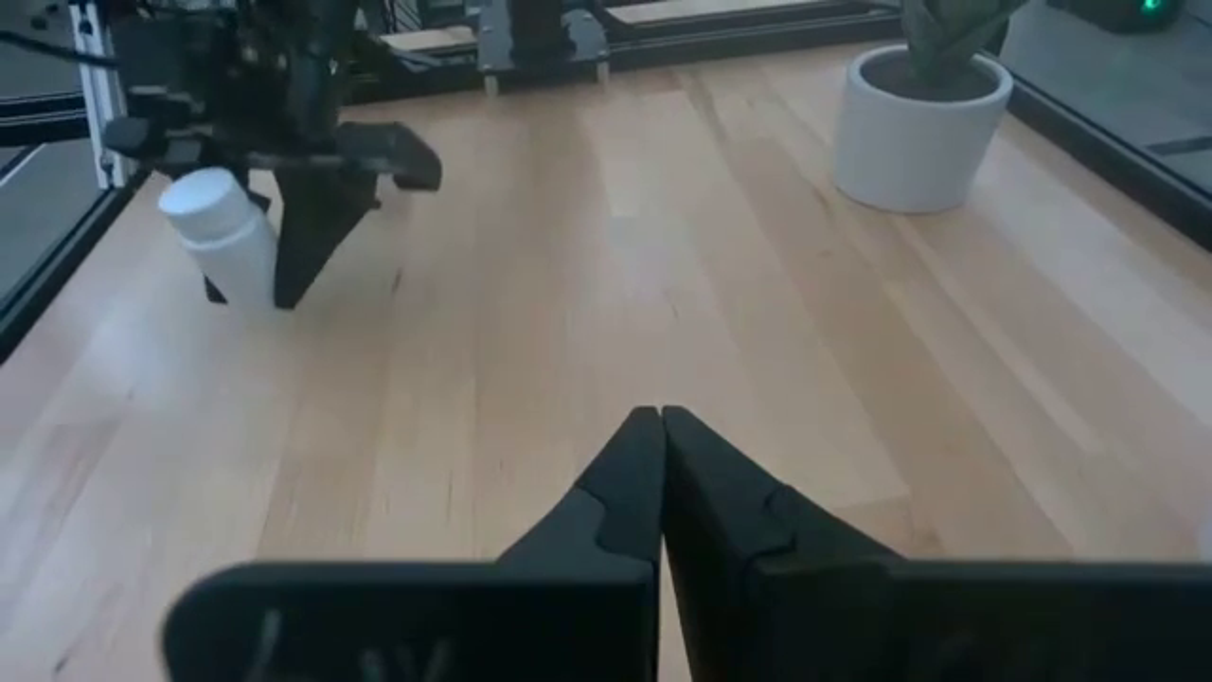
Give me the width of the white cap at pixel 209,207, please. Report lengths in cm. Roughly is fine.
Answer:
3 cm.
